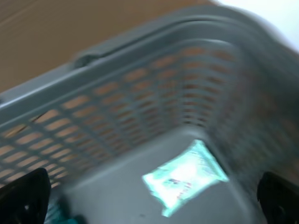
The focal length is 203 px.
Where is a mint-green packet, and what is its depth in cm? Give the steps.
Position in the image: (185, 178)
Opposite edges: (153, 195), (214, 158)
Span in pixels = √((214 − 153)² + (195 − 158)²) = 71 px
Physical span ≈ 13.1 cm
Depth = focal length × physical span ÷ span in pixels = 203 × 13.1 ÷ 71 = 37.5 cm
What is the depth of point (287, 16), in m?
0.46
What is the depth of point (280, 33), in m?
0.50
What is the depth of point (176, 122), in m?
0.37
